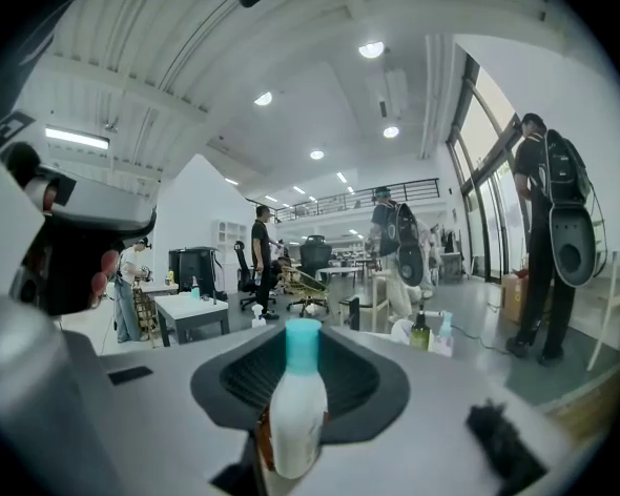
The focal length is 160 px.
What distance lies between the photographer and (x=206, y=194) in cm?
337.6

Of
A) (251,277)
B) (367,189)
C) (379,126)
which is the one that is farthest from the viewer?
(367,189)

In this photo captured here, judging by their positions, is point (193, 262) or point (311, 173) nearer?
point (193, 262)

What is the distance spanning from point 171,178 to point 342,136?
5567mm

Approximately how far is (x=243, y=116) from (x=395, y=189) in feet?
19.91

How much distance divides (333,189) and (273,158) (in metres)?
3.09

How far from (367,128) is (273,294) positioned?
6130 mm

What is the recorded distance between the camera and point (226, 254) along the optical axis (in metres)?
3.73

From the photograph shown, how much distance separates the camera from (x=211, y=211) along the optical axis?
3539mm

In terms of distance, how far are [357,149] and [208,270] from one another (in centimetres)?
661.9

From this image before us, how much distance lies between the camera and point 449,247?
384.7cm

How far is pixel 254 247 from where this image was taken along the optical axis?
6.249ft

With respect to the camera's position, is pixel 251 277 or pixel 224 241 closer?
pixel 251 277

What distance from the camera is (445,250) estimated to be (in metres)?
4.00

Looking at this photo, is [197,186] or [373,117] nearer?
[197,186]

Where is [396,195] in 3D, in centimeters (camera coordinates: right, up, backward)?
(337.1, 201.6, -554.6)

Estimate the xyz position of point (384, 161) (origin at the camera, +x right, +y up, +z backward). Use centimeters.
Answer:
(308.0, 358.5, -573.0)

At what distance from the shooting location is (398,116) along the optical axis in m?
3.77

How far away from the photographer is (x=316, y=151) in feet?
17.50

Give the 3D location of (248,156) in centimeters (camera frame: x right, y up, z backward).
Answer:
(-270.4, 408.1, -612.5)

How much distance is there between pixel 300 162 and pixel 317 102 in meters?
3.10

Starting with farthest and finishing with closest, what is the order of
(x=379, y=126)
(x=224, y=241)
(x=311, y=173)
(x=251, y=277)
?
(x=311, y=173)
(x=379, y=126)
(x=224, y=241)
(x=251, y=277)

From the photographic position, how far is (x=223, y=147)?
17.672 feet
